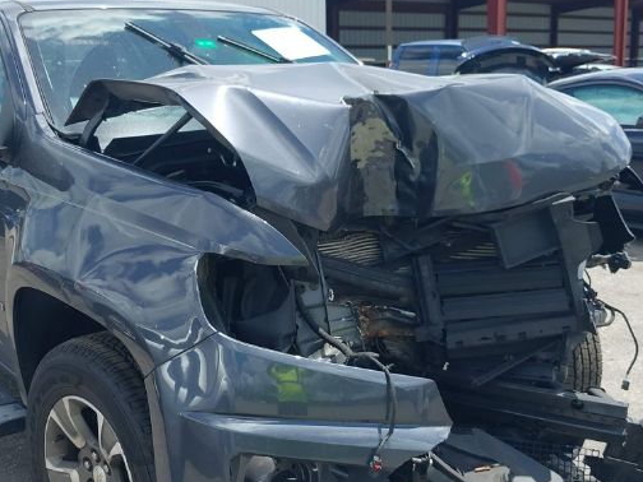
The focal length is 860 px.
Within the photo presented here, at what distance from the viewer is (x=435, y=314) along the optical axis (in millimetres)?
2860

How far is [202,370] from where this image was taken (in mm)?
2184

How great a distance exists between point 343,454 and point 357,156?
89 centimetres

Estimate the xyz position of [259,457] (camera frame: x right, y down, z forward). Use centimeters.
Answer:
(-16, 56, 221)

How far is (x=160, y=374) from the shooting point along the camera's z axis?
2.23 meters

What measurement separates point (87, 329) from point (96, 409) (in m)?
0.53

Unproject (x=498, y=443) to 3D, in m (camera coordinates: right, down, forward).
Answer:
(0.56, 0.64, 2.73)

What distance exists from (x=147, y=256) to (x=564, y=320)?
1.47m

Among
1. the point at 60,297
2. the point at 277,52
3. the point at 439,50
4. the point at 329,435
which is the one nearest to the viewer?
the point at 329,435

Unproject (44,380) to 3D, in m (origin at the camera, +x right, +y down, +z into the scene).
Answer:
(-0.89, 0.45, 2.73)

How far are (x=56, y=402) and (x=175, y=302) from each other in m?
0.72

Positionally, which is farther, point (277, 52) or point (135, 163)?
point (277, 52)

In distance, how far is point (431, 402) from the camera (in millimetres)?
2295

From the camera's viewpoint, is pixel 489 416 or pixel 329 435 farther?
pixel 489 416

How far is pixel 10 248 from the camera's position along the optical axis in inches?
117

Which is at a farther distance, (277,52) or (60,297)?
(277,52)

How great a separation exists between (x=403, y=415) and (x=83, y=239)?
3.59 feet

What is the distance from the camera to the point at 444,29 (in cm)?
3486

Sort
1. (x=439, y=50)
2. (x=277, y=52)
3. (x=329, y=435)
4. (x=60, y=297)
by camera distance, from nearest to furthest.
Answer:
1. (x=329, y=435)
2. (x=60, y=297)
3. (x=277, y=52)
4. (x=439, y=50)

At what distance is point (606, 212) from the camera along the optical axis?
344 centimetres

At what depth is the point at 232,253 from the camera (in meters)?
2.28

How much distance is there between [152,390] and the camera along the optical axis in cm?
224

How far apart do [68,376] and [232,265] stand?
630mm
